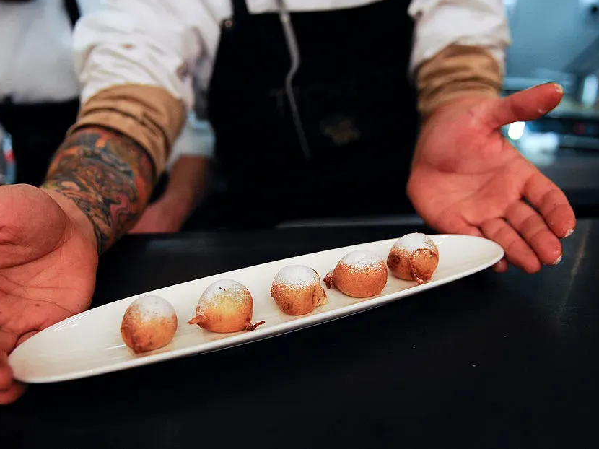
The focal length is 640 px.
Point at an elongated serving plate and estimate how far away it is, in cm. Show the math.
Position in the image: (105, 323)
Opposite edges: (12, 364), (500, 250)
Size in the image = √((500 − 12)² + (364 − 250)²) = 501 px
True size ≈ 37.6 cm
Depth = focal length × true size / size in the image = 640 × 37.6 / 501 = 48.0 cm
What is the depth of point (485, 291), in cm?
52.5
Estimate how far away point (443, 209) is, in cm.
63.0
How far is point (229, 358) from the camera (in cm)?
46.4
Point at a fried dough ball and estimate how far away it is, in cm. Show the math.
Position in the image: (225, 307)
Opposite edges: (188, 321), (252, 304)
Size in the image = √((252 − 188)² + (321 − 304)²) = 66 px
True size ≈ 5.0 cm
Depth = focal length × true size / size in the image = 640 × 5.0 / 66 = 48.5 cm
